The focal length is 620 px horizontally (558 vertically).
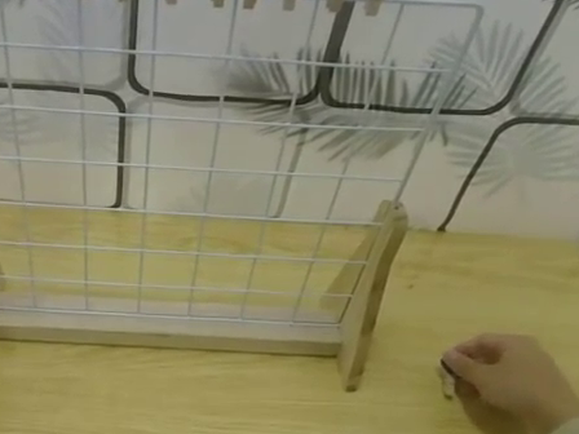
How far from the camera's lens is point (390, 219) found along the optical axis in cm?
52.4

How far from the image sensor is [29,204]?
678mm

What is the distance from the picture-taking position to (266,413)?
1.828 ft

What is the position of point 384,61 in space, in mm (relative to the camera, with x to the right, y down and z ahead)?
(89, -167, 638)

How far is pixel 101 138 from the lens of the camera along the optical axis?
649 mm

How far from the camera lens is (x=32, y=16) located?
540 millimetres

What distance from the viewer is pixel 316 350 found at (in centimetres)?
62.3

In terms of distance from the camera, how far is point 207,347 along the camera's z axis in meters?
0.59

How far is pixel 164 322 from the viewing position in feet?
1.92

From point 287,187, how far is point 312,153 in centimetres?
5.5

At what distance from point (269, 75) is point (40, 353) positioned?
1.226ft

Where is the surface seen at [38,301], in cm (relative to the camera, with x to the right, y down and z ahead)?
(-23.5, 9.0, 55.6)

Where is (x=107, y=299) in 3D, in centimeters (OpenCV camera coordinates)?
(-16.9, 8.8, 56.7)

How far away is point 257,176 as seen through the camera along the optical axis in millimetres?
723
